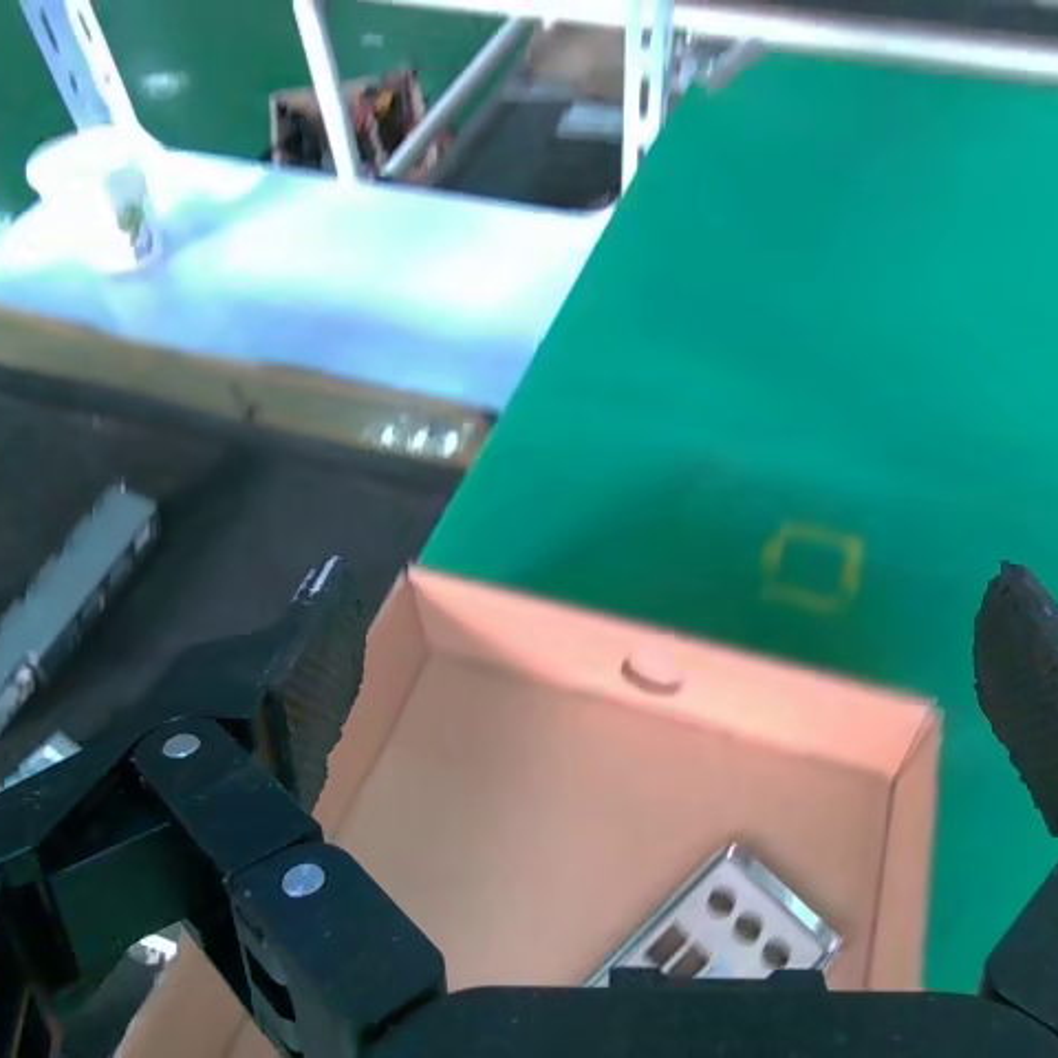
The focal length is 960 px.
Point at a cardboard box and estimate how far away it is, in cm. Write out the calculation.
Location: (569, 792)
Opposite edges: (600, 965), (685, 638)
Apparent size = √((685 − 600)² + (965 − 638)²) = 338 px
True size ≈ 9.9 cm
Depth = focal length × true size / apparent size = 960 × 9.9 / 338 = 28.1 cm
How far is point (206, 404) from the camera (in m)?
0.518
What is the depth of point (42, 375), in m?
0.533
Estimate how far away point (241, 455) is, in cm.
49.4
